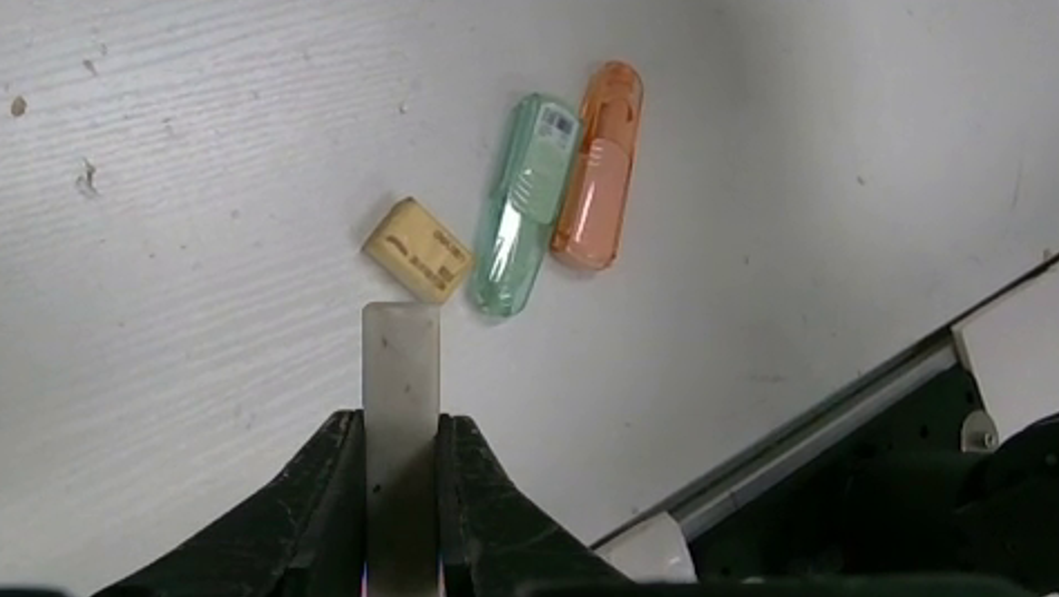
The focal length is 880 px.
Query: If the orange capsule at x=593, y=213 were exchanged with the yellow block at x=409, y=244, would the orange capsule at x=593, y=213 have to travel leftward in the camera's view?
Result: yes
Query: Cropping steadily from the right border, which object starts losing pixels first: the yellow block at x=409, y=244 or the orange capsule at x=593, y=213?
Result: the orange capsule
